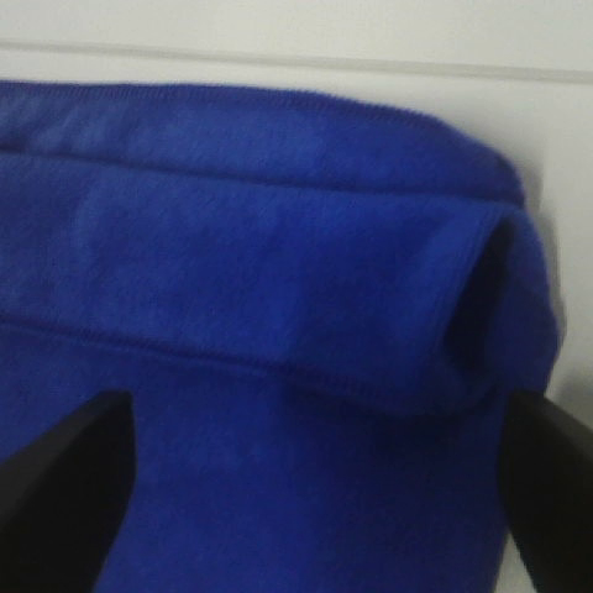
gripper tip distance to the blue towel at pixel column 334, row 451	4.3 cm
